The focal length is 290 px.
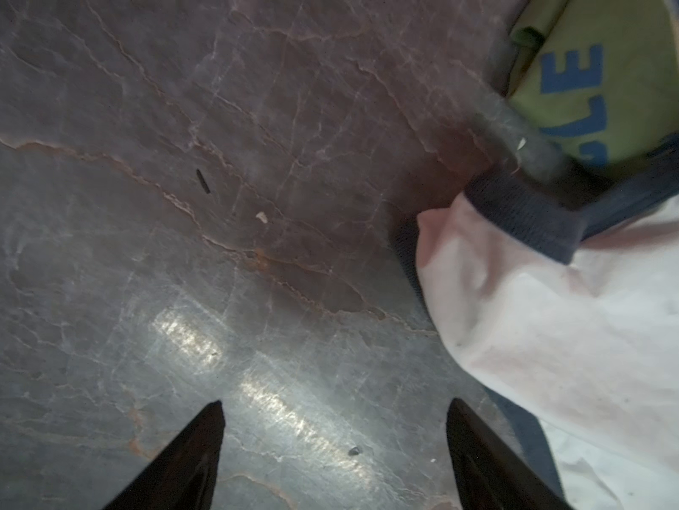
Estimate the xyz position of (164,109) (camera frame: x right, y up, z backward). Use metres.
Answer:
(-0.078, 0.060, -0.125)

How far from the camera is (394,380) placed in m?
0.158

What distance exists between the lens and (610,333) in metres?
0.135

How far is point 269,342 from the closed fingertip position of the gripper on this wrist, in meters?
0.060

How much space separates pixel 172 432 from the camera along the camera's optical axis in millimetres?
138

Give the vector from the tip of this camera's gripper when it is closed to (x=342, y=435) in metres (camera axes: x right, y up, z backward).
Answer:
(0.004, -0.041, -0.061)

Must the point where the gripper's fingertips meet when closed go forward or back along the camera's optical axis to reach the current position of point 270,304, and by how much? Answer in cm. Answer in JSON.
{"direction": "forward", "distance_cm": 4.7}

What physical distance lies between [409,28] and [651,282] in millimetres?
156

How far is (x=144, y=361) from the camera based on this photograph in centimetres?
13.4

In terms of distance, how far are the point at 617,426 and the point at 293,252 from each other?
0.593ft

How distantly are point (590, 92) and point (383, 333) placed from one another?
0.463 ft

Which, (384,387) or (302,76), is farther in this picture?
(384,387)

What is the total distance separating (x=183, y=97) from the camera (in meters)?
0.126

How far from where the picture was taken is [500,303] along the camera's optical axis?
0.398ft

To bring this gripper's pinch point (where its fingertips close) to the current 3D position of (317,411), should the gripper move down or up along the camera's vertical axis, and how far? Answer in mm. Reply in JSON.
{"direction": "down", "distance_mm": 27}

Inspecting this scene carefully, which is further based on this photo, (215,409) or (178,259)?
(178,259)

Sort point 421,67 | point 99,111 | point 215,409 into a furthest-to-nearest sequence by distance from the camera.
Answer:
1. point 421,67
2. point 99,111
3. point 215,409

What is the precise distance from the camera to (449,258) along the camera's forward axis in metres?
0.125

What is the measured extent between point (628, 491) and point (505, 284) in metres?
0.181

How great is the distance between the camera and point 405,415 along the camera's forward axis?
0.161 meters

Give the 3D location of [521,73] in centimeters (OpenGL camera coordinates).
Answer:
(9.2, 8.6, -14.5)

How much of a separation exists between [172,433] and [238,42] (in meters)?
0.175

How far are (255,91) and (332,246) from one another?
76 millimetres

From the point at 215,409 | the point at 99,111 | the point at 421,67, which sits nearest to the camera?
the point at 215,409

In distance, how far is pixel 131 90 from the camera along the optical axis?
0.401 feet

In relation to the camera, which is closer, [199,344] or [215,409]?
[215,409]

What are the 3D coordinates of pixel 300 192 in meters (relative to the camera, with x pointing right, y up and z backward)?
(-0.019, 0.028, -0.139)
